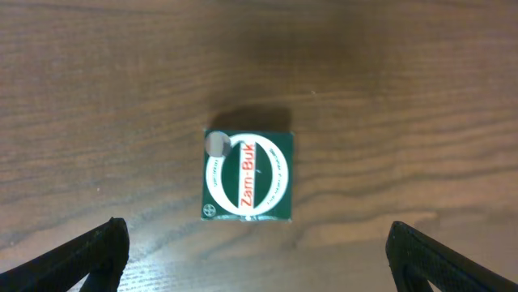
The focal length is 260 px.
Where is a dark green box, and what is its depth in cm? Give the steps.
Position in the image: (247, 177)
Edge pixels: (246, 220), (249, 131)
Apparent span = sqrt((249 - 246)^2 + (220 - 131)^2) = 89 px
Real span ≈ 6.0 cm
Depth = focal length * real span / apparent span = 260 * 6.0 / 89 = 17.5 cm
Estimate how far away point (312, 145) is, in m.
0.211
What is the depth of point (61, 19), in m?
0.191
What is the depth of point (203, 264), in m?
0.202
